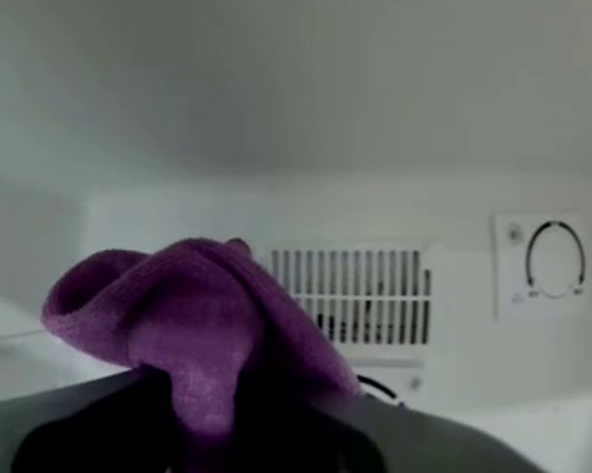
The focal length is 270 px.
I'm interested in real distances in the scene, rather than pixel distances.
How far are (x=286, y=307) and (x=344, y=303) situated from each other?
0.047 meters

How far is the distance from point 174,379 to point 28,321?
113 mm

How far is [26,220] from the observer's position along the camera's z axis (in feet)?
0.324

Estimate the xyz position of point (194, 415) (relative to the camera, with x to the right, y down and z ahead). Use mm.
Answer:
(-30, 61, 77)

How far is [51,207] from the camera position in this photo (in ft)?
0.369

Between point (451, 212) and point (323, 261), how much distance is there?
6.7cm

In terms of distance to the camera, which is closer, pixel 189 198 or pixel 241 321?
pixel 241 321

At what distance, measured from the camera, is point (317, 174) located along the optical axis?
5.24 inches

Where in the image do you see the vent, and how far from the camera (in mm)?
[348,274], 133 mm

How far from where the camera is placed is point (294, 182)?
133mm

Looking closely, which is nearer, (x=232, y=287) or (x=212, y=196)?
(x=232, y=287)

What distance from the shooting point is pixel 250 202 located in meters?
0.136

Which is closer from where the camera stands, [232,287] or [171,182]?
[232,287]

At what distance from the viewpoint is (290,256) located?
0.135 m

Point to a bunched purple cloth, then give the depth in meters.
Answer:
(196,332), 0.081 meters

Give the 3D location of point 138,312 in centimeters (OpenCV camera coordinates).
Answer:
(-5.3, 2.7, 8.1)

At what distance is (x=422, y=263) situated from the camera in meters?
0.132

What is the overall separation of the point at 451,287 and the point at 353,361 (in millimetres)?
57

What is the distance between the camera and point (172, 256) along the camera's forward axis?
0.082 meters
